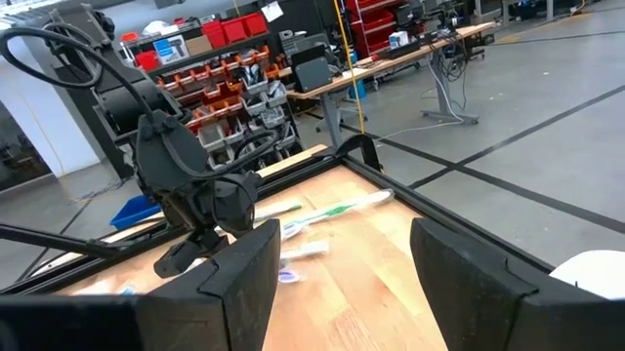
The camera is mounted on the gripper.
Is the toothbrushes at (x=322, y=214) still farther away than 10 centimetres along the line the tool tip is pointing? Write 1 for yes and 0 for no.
1

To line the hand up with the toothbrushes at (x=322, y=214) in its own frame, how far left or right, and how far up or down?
0.3 centimetres to the right / 18.7 centimetres down

